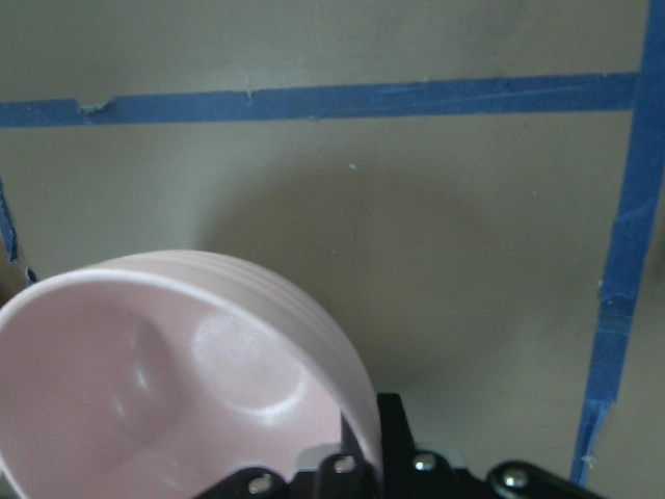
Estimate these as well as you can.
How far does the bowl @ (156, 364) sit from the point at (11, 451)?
5.2 cm

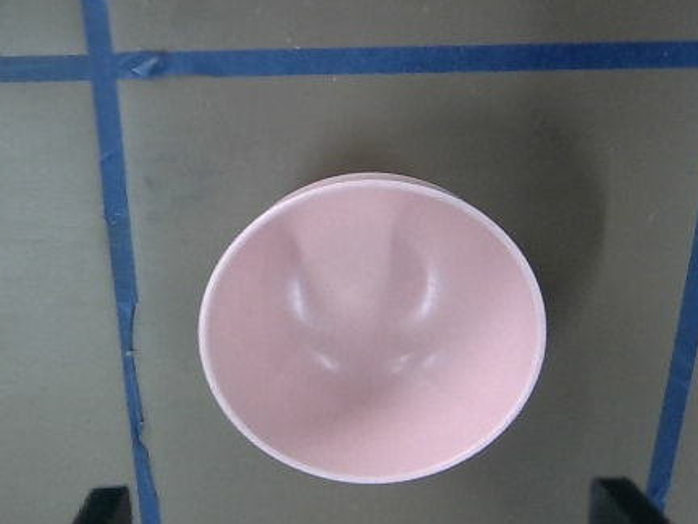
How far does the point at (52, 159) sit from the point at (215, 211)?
6.5 cm

